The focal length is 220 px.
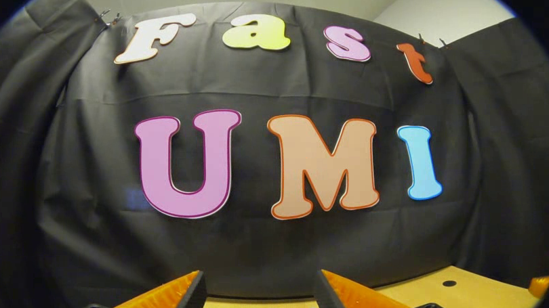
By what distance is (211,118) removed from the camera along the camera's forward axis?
56.3 centimetres

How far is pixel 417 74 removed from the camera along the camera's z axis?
0.73 metres

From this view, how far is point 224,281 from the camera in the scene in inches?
19.28

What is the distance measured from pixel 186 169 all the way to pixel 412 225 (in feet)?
2.30

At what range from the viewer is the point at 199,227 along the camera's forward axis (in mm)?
509

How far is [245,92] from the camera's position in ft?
2.04

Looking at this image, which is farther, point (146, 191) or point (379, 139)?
point (379, 139)

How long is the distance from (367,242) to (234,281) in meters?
0.41

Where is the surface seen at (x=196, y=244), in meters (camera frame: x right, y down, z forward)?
(-0.205, 0.270, 0.500)

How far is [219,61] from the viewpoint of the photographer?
66.0 centimetres

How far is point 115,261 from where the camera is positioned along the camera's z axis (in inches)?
17.82

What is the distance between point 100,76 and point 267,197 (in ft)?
2.55

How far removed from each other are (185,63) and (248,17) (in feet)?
1.18

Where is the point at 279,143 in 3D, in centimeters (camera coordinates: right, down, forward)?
(1.4, -3.1, 57.4)

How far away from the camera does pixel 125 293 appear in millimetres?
427

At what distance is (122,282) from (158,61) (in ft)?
2.81

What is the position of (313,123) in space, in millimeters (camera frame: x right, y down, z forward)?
(111, -100, 607)

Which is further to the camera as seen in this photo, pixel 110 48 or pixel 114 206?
pixel 110 48

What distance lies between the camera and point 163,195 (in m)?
0.52

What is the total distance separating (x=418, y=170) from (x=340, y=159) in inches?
11.30
